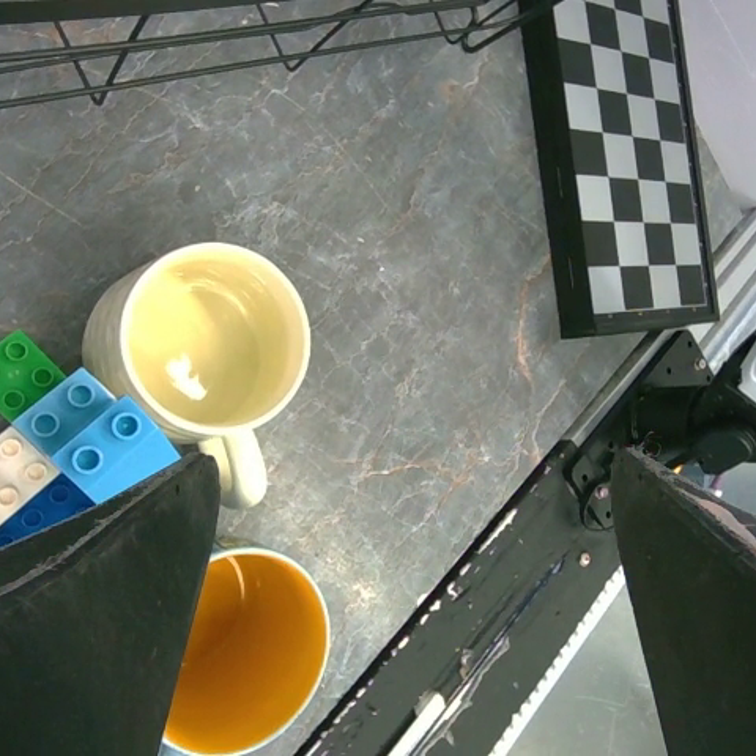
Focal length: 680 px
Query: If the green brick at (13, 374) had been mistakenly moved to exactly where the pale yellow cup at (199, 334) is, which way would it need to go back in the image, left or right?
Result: left
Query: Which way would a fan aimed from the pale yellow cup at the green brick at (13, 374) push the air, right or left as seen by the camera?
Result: left
